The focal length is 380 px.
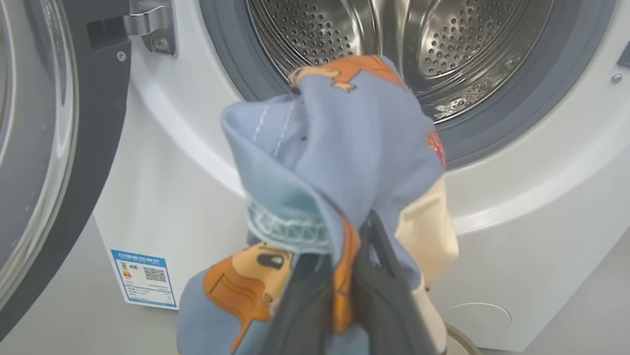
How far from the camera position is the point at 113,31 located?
281 mm

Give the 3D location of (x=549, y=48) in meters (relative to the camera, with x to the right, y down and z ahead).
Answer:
(0.203, -0.112, 0.305)

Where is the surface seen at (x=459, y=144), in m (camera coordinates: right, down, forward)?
(0.141, -0.032, 0.362)

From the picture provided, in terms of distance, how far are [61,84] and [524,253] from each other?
0.456m

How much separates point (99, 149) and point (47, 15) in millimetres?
98

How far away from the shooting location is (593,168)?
1.119 ft

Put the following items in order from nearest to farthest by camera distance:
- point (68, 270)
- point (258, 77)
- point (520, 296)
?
point (258, 77) → point (520, 296) → point (68, 270)

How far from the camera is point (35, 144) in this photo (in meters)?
0.258

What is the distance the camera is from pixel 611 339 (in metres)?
0.596

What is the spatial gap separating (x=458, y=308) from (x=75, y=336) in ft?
1.643

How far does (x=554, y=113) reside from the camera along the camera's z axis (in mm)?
329

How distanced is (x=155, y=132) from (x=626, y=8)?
41.8cm

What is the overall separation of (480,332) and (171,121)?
478mm

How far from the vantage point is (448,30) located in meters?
0.596

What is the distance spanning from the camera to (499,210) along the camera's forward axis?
39.1 cm

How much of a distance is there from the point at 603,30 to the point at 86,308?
0.689 metres

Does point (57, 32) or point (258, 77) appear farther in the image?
point (258, 77)

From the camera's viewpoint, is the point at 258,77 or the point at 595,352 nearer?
the point at 258,77

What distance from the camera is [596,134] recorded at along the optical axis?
32.9 centimetres

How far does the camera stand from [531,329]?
51.3 centimetres

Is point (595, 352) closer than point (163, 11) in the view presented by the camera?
No

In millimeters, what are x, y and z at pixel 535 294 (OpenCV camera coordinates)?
(277, 149, 463)

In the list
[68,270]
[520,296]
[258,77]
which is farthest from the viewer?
[68,270]
